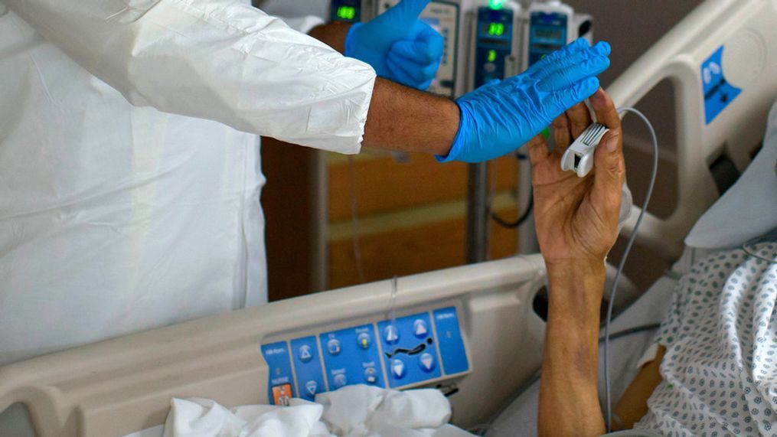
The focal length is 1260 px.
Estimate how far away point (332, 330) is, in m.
1.37
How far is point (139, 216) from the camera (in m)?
1.30
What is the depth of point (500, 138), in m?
1.28
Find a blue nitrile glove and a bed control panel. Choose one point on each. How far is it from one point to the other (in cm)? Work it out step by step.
Blue nitrile glove: at (526, 102), depth ≈ 128.3 cm
Bed control panel: at (367, 357), depth ≈ 137.4 cm
Gap across the image ≈ 31.5 cm
Depth gap = 137.4 - 128.3 = 9.1 cm
Distance = sqrt(gap across the image^2 + depth gap^2) = sqrt(31.5^2 + 9.1^2) = 32.8 cm
